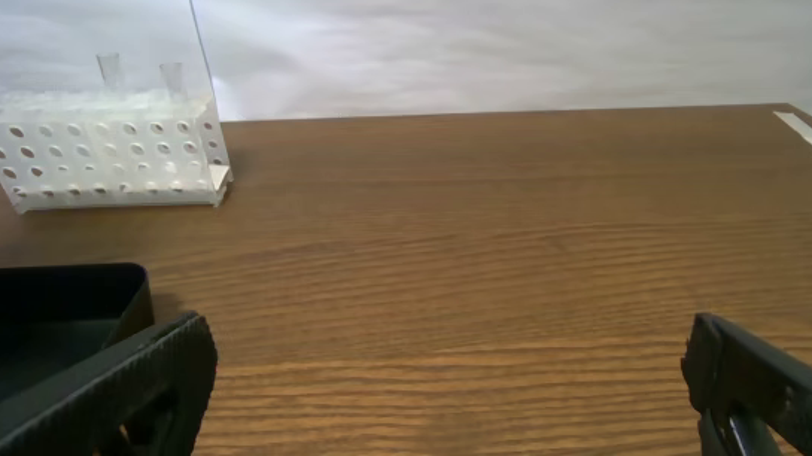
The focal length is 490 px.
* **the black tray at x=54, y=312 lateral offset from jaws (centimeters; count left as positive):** 27
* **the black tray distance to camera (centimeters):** 31
